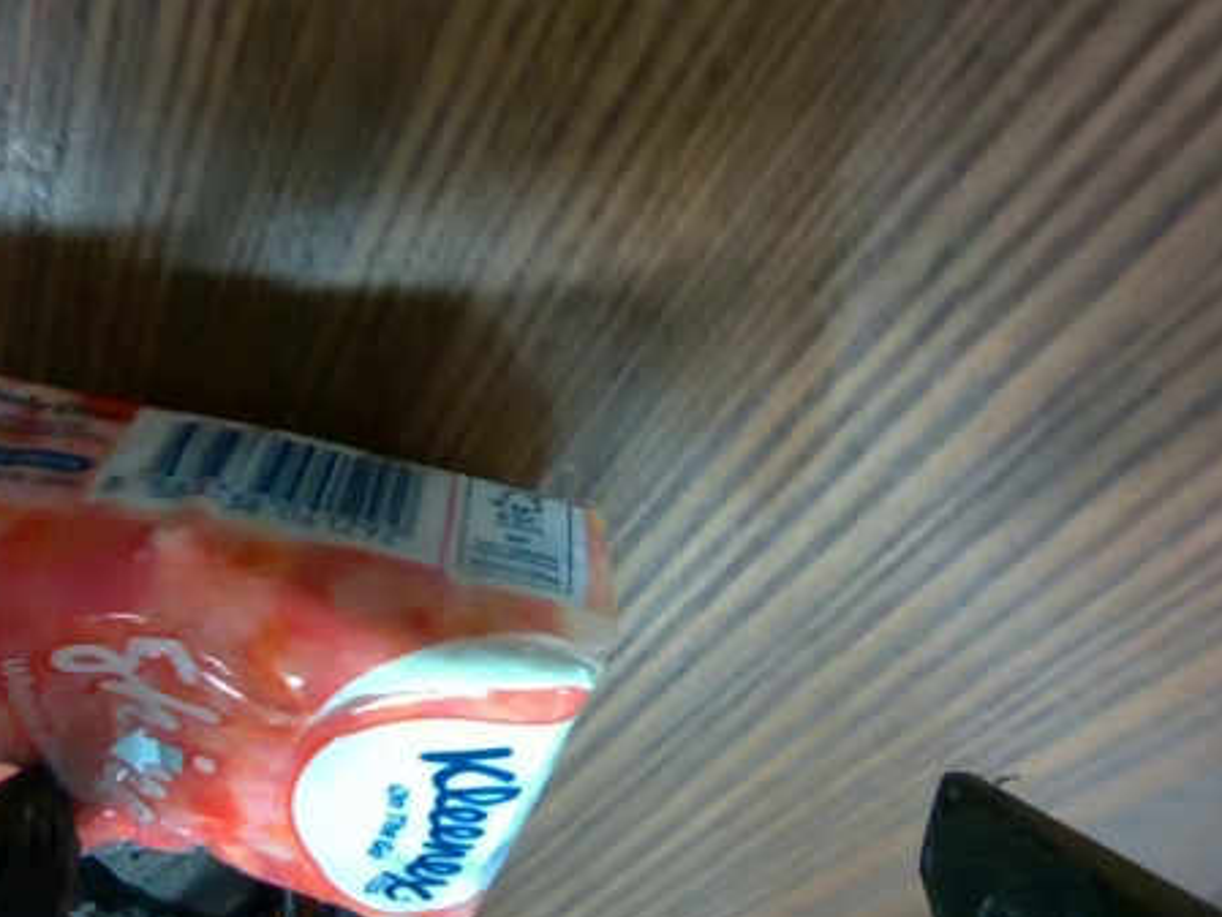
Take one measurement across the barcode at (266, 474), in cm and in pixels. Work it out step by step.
Actual span: about 2.6 cm
Endpoints: (149, 453), (420, 503)
Span in pixels = sqrt((420 - 149)^2 + (503 - 453)^2) = 276 px
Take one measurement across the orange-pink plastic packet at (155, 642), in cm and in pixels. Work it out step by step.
Actual span: about 4.6 cm
Endpoints: (123, 838), (193, 416)
Span in pixels = sqrt((193 - 123)^2 + (838 - 416)^2) = 428 px
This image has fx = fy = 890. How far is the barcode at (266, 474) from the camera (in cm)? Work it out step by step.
Distance = focal length * actual span / span in pixels = 890 * 2.6 / 276 = 8.4 cm
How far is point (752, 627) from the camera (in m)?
0.128
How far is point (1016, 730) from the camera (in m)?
0.151
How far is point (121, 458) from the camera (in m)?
0.084
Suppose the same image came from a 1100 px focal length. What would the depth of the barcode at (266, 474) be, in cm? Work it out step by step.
Distance = focal length * actual span / span in pixels = 1100 * 2.6 / 276 = 10.4 cm
